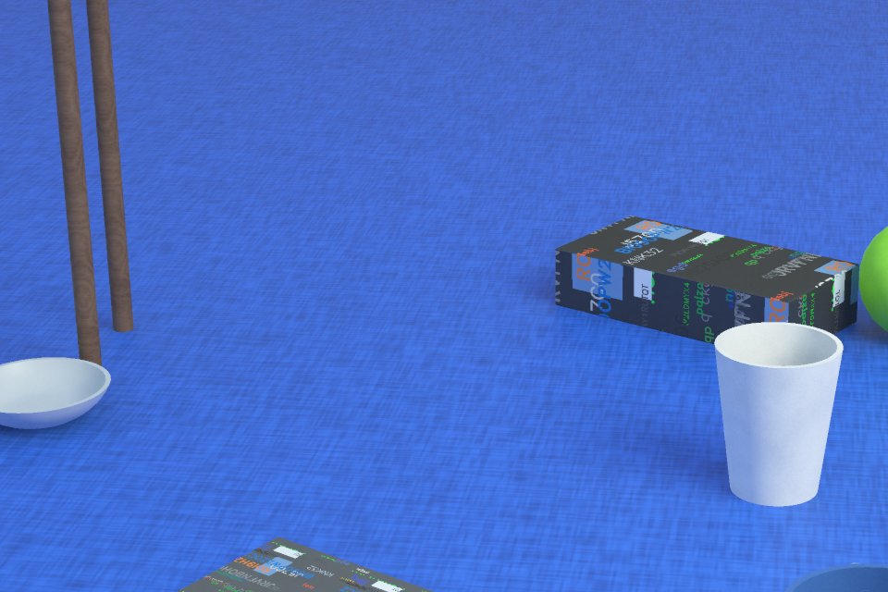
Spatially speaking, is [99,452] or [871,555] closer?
[871,555]

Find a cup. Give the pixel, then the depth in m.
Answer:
(776,408), 1.077 m

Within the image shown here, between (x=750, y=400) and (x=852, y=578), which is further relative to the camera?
(x=750, y=400)

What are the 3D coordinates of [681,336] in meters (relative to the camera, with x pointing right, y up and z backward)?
(0.153, -0.026, -1.342)

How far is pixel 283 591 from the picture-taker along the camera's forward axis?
99.9cm

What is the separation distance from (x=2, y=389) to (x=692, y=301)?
1.425 ft

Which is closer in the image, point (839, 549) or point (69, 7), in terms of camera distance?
point (839, 549)

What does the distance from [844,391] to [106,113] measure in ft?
1.61

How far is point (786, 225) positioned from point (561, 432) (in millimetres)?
419

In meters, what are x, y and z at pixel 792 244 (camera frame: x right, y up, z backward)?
(0.253, 0.037, -1.510)

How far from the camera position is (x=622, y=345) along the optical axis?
1.33 meters

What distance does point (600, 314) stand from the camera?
1.38 meters

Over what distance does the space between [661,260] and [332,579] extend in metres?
0.43

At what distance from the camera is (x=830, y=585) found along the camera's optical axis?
2.851 feet

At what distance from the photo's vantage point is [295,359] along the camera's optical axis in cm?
132.0

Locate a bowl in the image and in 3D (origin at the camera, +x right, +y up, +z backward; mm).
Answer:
(49,390), at (-240, -58, -1267)

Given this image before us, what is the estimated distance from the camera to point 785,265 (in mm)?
1345

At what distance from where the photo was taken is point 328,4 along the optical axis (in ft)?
7.68

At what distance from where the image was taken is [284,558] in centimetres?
103.2
